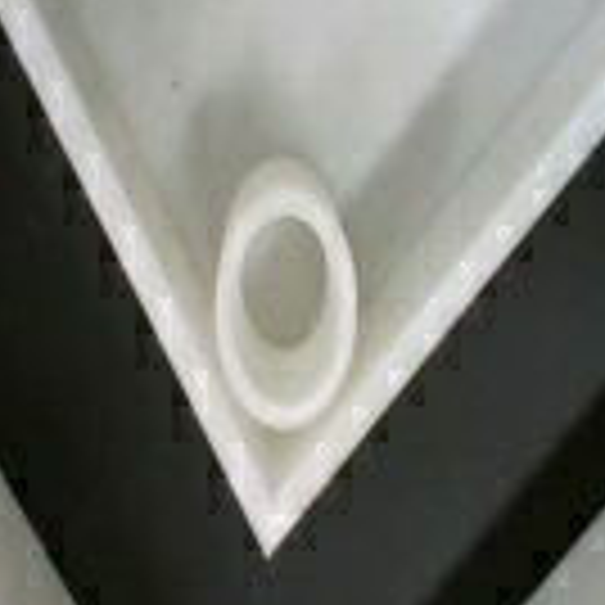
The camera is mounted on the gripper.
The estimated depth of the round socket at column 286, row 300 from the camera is 7.6 inches.
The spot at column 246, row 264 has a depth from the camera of 7.5 inches.
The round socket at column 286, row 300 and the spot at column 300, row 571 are 1.9 inches apart.
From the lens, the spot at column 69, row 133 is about 6.4 inches away.
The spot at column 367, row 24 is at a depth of 7.3 inches.
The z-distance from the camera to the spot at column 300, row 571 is 8.3 inches.
